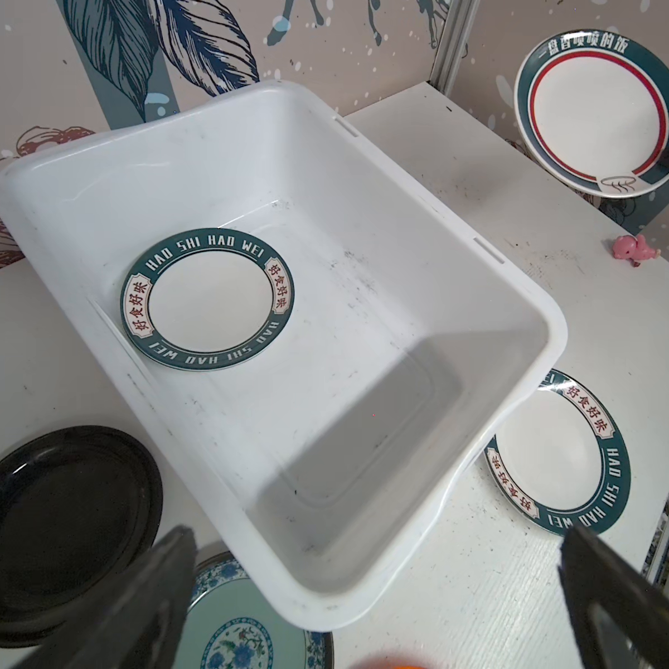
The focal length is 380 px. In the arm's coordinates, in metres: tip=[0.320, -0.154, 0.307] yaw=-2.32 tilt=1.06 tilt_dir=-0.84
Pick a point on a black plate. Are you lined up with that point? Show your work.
Black plate: pixel (47, 533)
Where the gripper would land if it went straight down: (318, 580)
Offset right in the picture ≈ -0.225 m
Offset up in the picture ≈ 0.030 m
Picture right, in the arm's axes = (cos(yaw), sin(yaw)) = (cos(-2.32), sin(-2.32)) = (-0.681, -0.732)
Picture up, in the arm's axes = (-sin(yaw), cos(yaw)) = (0.732, -0.681)
Move = offset right · picture right + offset up · picture up = -0.225 · (-0.681, -0.732) + 0.030 · (0.732, -0.681) = (0.175, 0.144) m
Target = tip + move = (0.320, -0.154) + (0.175, 0.144) = (0.495, -0.010) m
Length of the move = √(0.175² + 0.144²) = 0.227 m
Lined up (within 0.02 m)? 0.227 ≥ 0.02, so no
